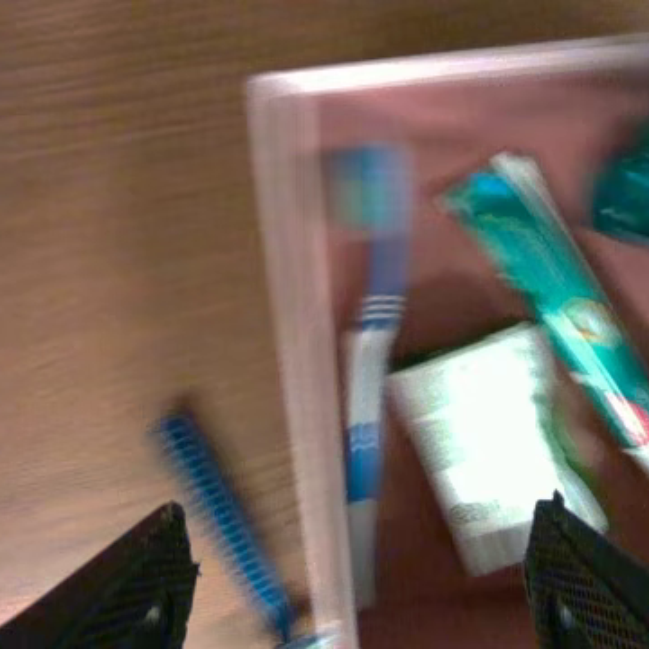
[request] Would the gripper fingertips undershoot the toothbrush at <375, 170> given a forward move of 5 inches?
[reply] yes
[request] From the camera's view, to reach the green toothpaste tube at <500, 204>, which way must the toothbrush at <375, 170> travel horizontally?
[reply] right
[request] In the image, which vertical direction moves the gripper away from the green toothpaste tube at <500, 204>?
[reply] down
